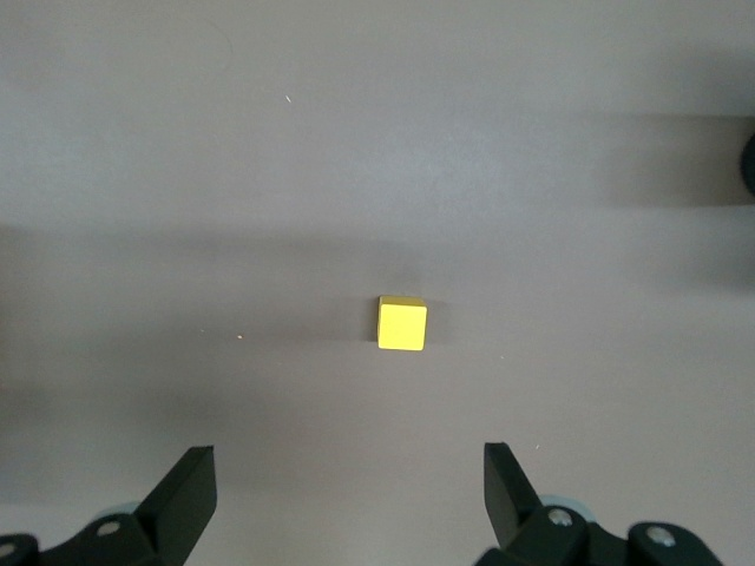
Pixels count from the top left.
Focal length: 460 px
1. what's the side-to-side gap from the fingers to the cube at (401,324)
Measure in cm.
Looks like 3.7 centimeters to the right.
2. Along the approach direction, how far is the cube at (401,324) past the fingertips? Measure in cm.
About 32.6 centimeters along the axis.
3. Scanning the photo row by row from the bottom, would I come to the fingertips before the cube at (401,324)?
Yes.
